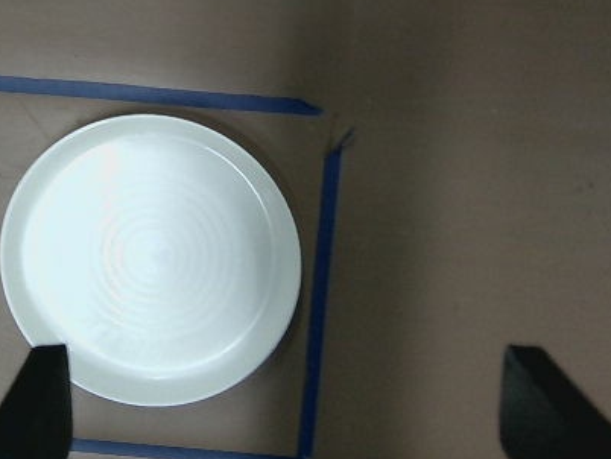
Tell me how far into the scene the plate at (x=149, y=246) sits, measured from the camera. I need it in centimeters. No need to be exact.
~44 cm.
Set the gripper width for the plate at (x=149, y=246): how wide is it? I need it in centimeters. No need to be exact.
~18 cm.
